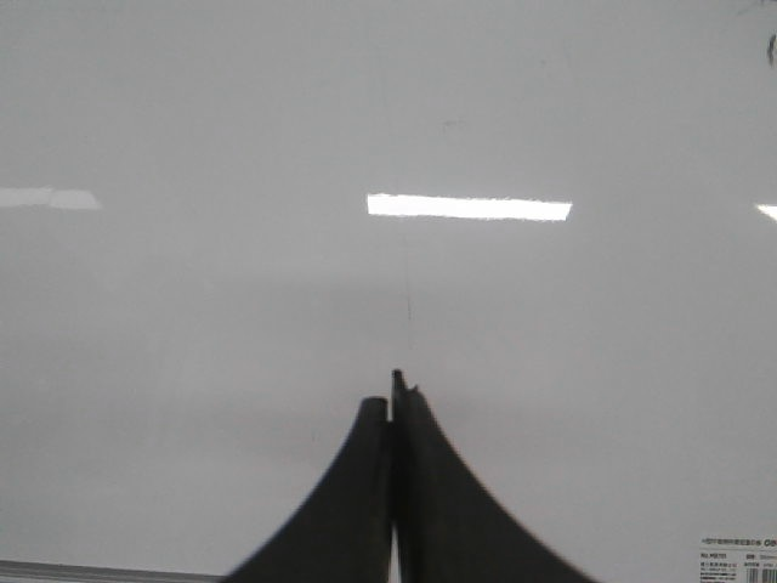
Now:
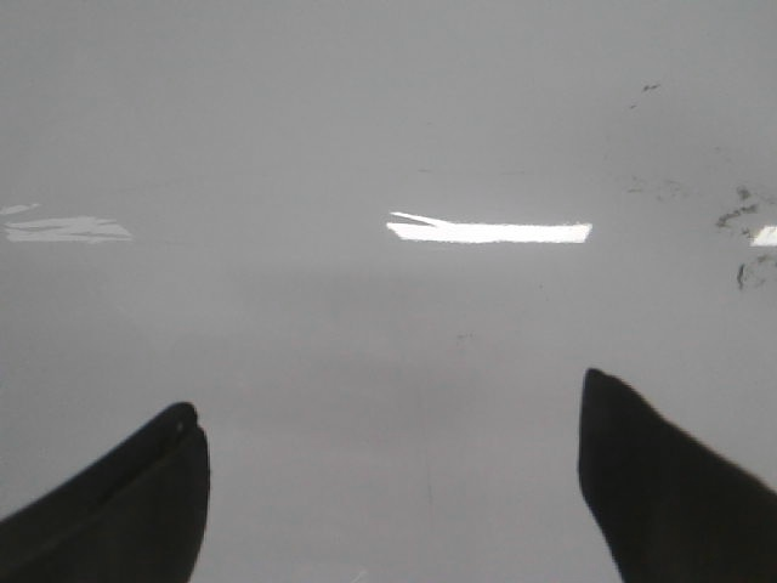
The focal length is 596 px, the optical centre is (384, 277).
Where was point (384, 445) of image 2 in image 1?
[357, 251]
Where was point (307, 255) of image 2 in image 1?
[269, 30]
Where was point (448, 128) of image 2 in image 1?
out of view
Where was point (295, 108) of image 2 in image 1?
out of view
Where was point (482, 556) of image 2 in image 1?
[468, 374]
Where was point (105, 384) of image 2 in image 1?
[28, 187]
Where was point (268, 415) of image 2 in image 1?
[222, 221]
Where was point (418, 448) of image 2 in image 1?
[396, 254]
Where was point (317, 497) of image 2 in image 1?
[278, 313]
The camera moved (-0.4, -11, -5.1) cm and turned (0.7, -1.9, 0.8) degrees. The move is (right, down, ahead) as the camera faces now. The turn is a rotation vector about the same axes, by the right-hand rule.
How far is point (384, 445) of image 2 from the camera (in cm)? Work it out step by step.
In image 1: (357, 251)
Lens distortion: small
Without the rotation = (357, 251) rotated by (-0.7, 1.9, -0.8) degrees = (376, 259)
Parallax in y = 259 - 445 = -186 px
Pixels from centre = 259 - 277 = -18 px
Depth = (focal length × move down - pixels from centre × move ahead) / parallax = (596 × (-11) - (-18) × (-5.1)) / (-186) = (-6556 - 91.8) / (-186) = -6647.8 / (-186) = 35.7 cm
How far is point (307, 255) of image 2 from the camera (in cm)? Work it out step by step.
In image 1: (269, 30)
Lens distortion: small
Without the rotation = (269, 30) rotated by (-0.7, 1.9, -0.8) degrees = (287, 41)
Parallax in y = 41 - 255 = -214 px
Pixels from centre = 41 - 277 = -236 px
Depth = (focal length × move down - pixels from centre × move ahead) / parallax = (596 × (-11) - (-236) × (-5.1)) / (-214) = (-6556 - 1203.6) / (-214) = -7759.6 / (-214) = 36.3 cm
